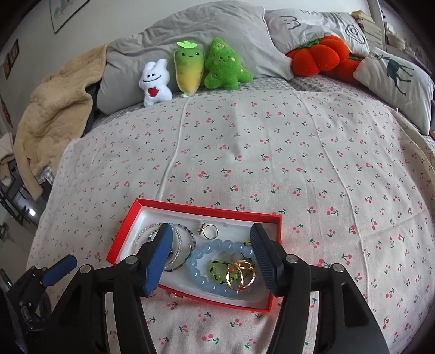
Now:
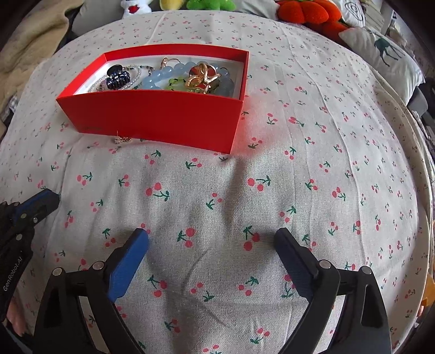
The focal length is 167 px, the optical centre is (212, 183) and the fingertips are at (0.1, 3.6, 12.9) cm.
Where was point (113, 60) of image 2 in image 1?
[148, 207]
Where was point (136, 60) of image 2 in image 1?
[173, 216]
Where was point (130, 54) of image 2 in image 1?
[166, 207]
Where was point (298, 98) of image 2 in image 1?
[328, 226]
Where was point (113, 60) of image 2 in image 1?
[148, 208]
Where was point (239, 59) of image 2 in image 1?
[273, 222]
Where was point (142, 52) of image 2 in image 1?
[177, 208]
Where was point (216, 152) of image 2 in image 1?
[253, 311]
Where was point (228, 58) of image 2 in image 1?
[262, 222]
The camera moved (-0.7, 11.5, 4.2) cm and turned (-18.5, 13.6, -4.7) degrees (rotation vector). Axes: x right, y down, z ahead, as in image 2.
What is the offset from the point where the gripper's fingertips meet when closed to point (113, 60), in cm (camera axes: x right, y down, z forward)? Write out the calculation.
Same point in image 1: (148, 207)
Lens distortion: too large to triangulate
Depth: about 14.1 cm
Right of the camera: about -12.7 cm
Down from the camera: about -15.7 cm
From the fingertips = (right, down, depth) - fingertips = (-12.7, -15.7, 14.1) - (0.1, 3.6, 12.9) = (-12.8, -19.3, 1.2) cm
Would closing now pinch that exact spot? no
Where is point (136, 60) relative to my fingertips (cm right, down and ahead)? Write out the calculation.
Same point in image 1: (173, 216)
Lens distortion: too large to triangulate
Depth: about 14.0 cm
Right of the camera: about -8.8 cm
Down from the camera: about -14.3 cm
From the fingertips = (right, down, depth) - fingertips = (-8.8, -14.3, 14.0) - (0.1, 3.6, 12.9) = (-8.9, -17.9, 1.1) cm
Would closing now pinch that exact spot? no
